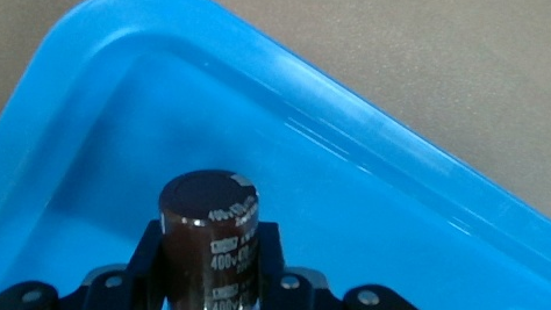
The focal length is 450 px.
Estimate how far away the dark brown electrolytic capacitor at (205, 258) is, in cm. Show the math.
Physical size ≈ 2.7 cm
Edges: (165, 258), (257, 258)
Size in the image = 257 - 165 = 92 px
Distance from the camera = focal length * physical size / size in the image = 450 * 2.7 / 92 = 13.2 cm
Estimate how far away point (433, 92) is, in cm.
17.7
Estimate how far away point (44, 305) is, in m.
0.107
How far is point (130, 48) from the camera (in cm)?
14.5
